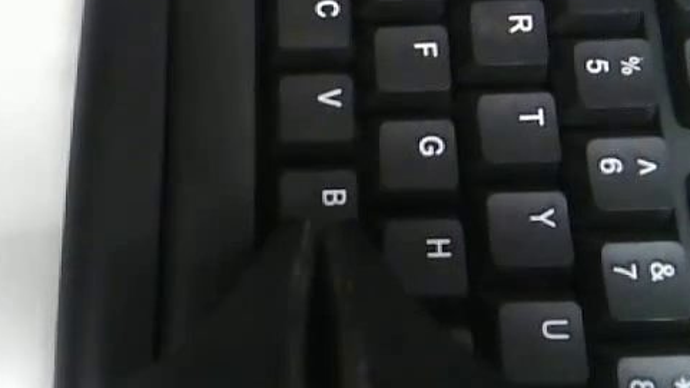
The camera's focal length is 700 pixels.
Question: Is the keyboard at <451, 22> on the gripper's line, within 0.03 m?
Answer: no

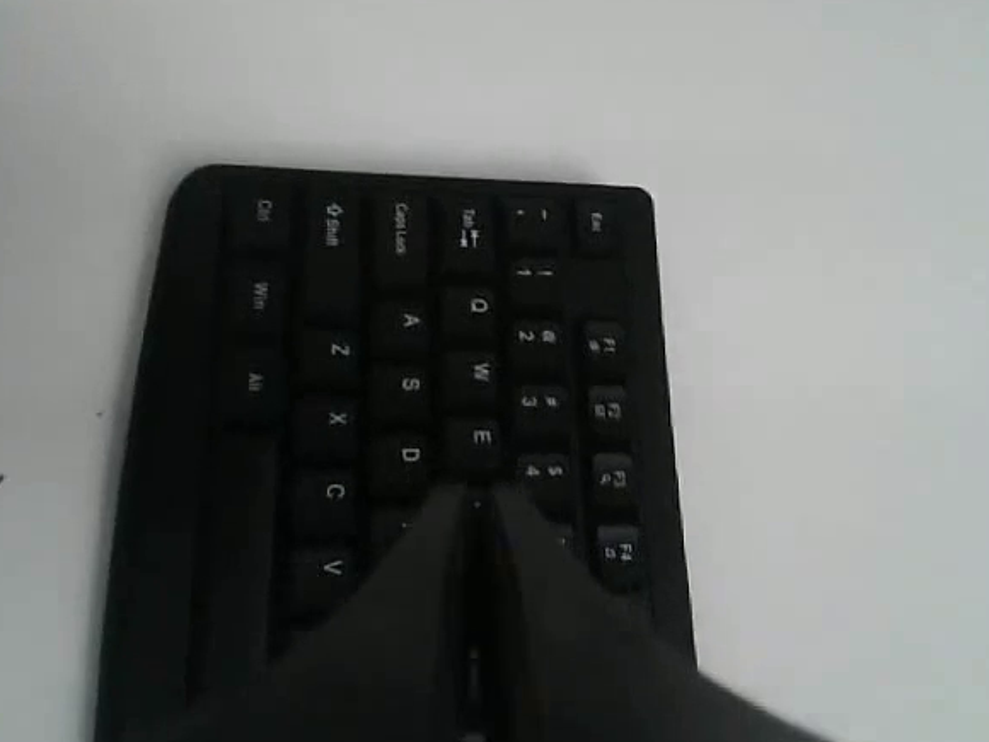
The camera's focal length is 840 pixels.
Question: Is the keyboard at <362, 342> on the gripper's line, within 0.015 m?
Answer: no

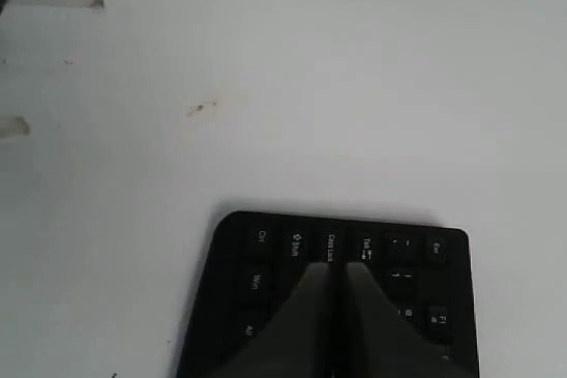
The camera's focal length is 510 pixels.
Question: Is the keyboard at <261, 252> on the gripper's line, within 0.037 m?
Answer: no

